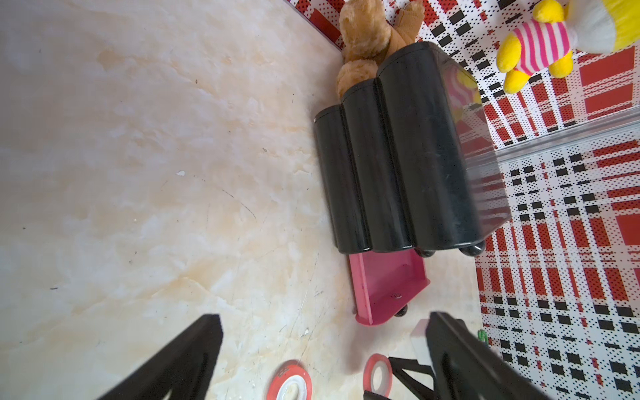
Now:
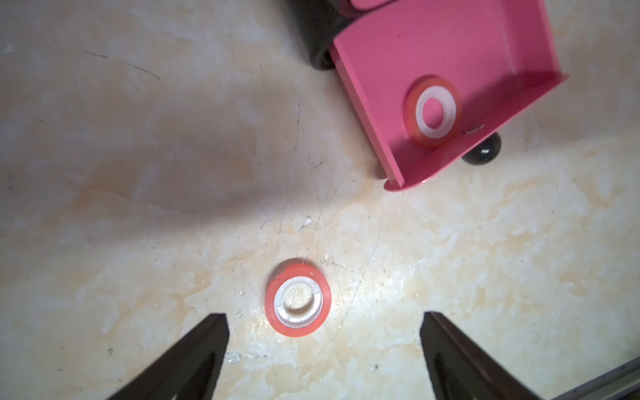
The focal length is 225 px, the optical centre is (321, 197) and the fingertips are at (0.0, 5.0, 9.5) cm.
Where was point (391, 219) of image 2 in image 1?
[348, 339]
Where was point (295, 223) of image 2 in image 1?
[299, 332]
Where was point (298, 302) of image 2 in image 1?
[286, 398]
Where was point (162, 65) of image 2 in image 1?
[259, 211]
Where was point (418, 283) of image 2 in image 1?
[356, 393]
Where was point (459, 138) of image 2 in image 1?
[388, 298]
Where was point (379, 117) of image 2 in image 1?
[367, 282]
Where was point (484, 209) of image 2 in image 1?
[391, 342]
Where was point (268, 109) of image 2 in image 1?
[303, 252]
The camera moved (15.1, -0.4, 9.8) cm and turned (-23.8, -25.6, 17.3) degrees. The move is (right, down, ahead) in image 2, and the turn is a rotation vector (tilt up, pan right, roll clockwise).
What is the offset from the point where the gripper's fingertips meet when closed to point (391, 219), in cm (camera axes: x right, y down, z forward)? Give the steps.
In image 1: (348, 339)
Lens distortion: small
Without the rotation = (348, 339) rotated by (23.8, 25.6, -17.3) degrees = (481, 215)
Parallax in x = 481 - 391 = 90 px
Pixels from centre = 481 - 321 = 160 px
Depth = (focal length * move right - pixels from centre * move ahead) / parallax = (225 * 15.1 - 160 * 9.8) / 90 = (3397.5 - 1568) / 90 = 1829.5 / 90 = 20.3 cm
Right of the camera ~ 6.4 cm
Down from the camera ~ 1.8 cm
From the fingertips = (right, down, depth) - fingertips = (6.4, 1.8, 20.3) - (0.0, 5.0, 9.5) = (6.4, -3.2, 10.8) cm
If I closed now, would that point be between the fingertips? no
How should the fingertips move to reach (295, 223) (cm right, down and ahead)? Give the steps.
In image 1: (299, 332)
Lens distortion: small
Without the rotation = (299, 332) rotated by (23.8, 25.6, -17.3) degrees = (425, 217)
Parallax in x = 425 - 295 = 130 px
Pixels from centre = 425 - 321 = 104 px
Depth = (focal length * move right - pixels from centre * move ahead) / parallax = (225 * 15.1 - 104 * 9.8) / 130 = (3397.5 - 1019.2) / 130 = 2378.3 / 130 = 18.3 cm
Right of the camera = (x - centre x) * depth / focal length = (295 - 321) * 18.3 / 225 = -2.1 cm
Down from the camera = (y - centre y) * depth / focal length = (223 - 197) * 18.3 / 225 = 2.1 cm
From the fingertips = (right, down, depth) - fingertips = (-2.1, 2.1, 18.3) - (0.0, 5.0, 9.5) = (-2.1, -2.9, 8.8) cm
If I closed now, would that point be between the fingertips? no
